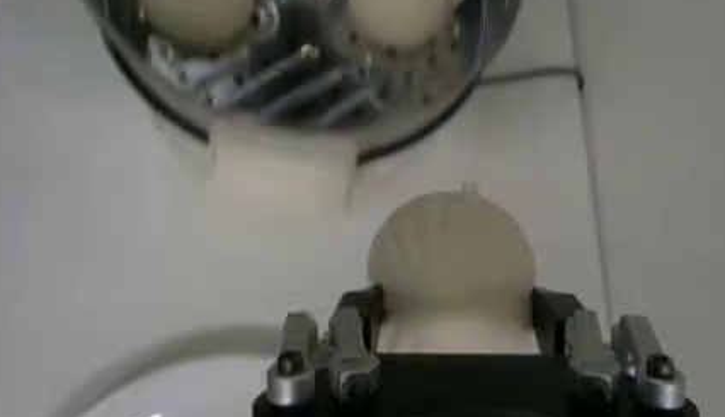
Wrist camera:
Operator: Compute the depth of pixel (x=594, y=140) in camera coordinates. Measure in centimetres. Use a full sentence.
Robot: The distance between the lens and pixel (x=594, y=140) is 56.3 cm.
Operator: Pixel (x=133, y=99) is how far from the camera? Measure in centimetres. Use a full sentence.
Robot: Pixel (x=133, y=99) is at a depth of 52.5 cm.
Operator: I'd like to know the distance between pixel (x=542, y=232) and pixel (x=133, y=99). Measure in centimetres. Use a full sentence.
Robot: The distance of pixel (x=542, y=232) from pixel (x=133, y=99) is about 40.3 cm.
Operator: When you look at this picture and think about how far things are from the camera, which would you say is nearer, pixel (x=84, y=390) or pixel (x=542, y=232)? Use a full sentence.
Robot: Comparing how far pixel (x=84, y=390) and pixel (x=542, y=232) are from the camera, the nearer is pixel (x=84, y=390).
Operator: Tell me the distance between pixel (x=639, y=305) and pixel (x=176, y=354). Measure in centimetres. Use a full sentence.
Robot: Pixel (x=176, y=354) lies at a distance from pixel (x=639, y=305) of about 42.0 cm.
